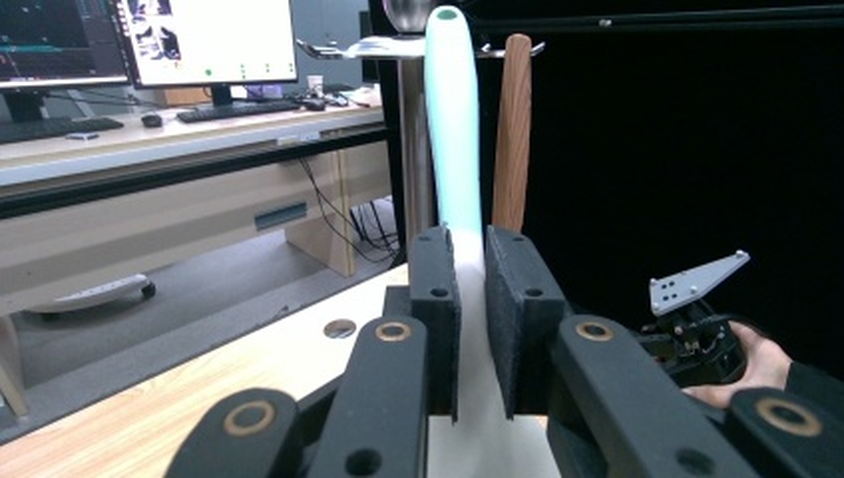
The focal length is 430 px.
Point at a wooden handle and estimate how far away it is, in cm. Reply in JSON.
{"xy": [514, 114], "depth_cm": 22.4}
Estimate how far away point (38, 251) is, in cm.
117.3
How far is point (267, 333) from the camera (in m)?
0.63
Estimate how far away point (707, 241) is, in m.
1.06
